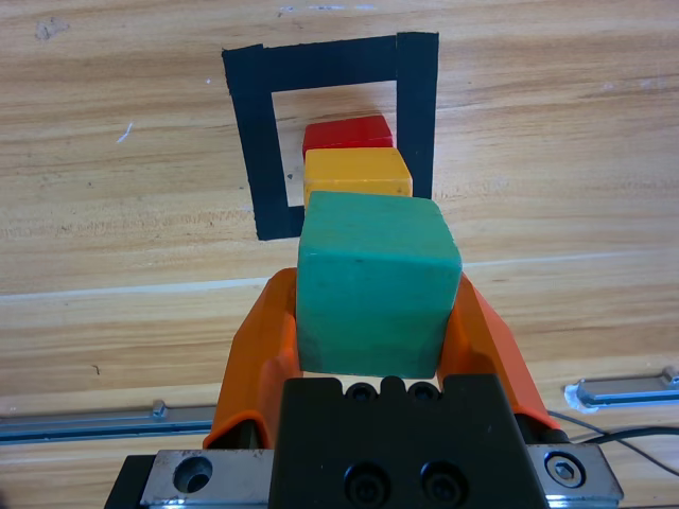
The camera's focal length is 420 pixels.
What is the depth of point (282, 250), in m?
0.253
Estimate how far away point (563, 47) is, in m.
0.197
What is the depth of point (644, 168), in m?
0.229
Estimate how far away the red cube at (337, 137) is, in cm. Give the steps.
Physical size ≈ 3.9 cm
Endpoints: (304, 143), (388, 129)
Apparent size = √((388 − 304)² + (143 − 129)²) = 85 px
Depth = focal length × physical size / apparent size = 420 × 3.9 / 85 = 19.3 cm
